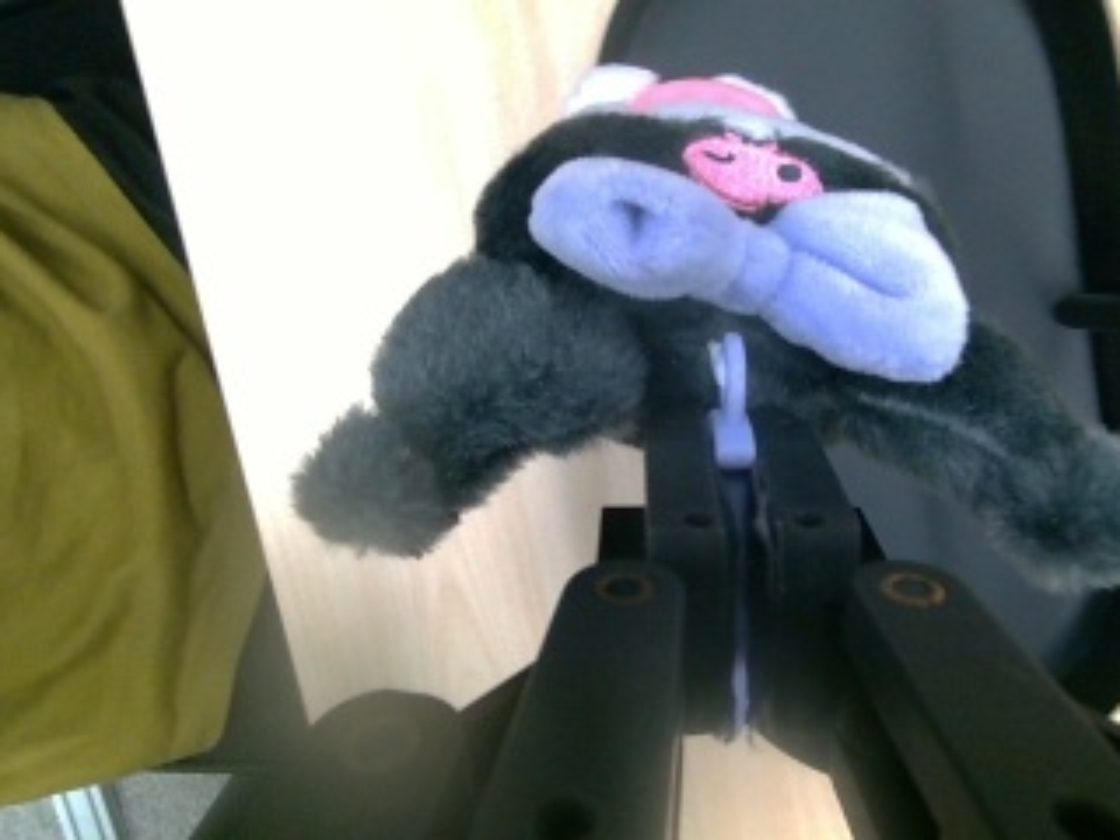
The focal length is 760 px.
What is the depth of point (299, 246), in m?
0.28
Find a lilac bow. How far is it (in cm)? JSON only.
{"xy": [771, 246], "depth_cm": 9.0}
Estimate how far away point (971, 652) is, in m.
0.06
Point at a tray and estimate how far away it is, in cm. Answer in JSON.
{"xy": [995, 106], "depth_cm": 24.1}
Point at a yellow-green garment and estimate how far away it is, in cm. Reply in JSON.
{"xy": [54, 456], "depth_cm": 33.3}
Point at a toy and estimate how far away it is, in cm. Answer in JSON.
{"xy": [509, 376], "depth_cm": 9.5}
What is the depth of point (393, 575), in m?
0.30
